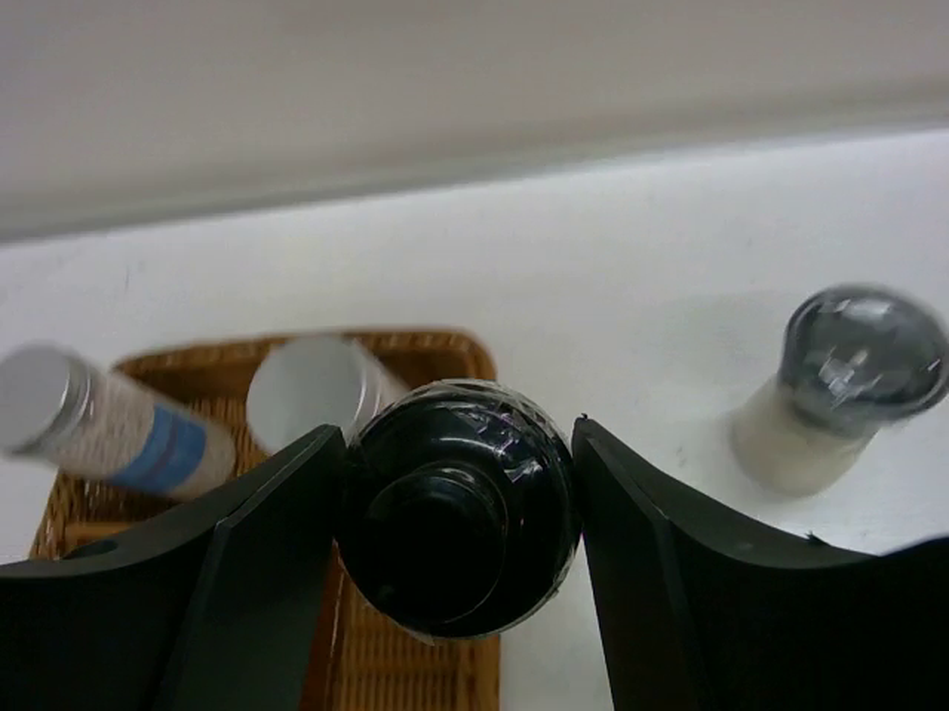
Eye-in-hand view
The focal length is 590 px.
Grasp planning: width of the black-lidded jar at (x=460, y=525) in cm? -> Roughly 5.2 centimetres.
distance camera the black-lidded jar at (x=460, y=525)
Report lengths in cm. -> Roughly 11.4 centimetres.
